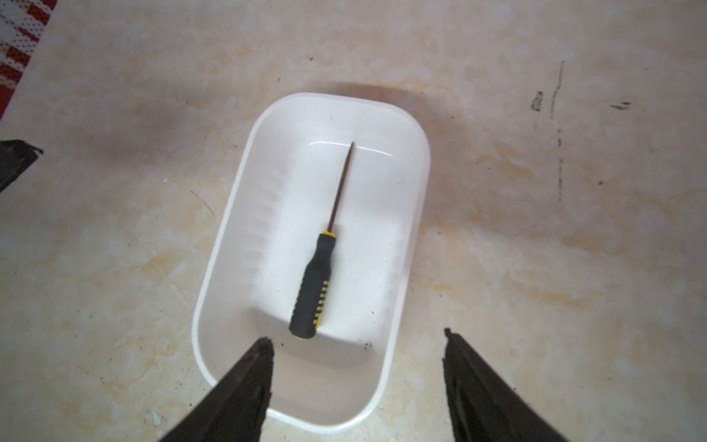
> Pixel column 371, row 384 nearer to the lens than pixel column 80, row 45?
yep
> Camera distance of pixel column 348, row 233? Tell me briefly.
The estimated depth of pixel column 348, row 233 from the camera is 260 mm.
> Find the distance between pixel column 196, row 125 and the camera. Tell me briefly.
Pixel column 196, row 125 is at a depth of 338 mm.
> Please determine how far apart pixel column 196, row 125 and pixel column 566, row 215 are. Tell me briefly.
A string stretched from pixel column 196, row 125 to pixel column 566, row 215 would measure 440 mm.
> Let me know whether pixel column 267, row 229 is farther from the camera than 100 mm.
yep
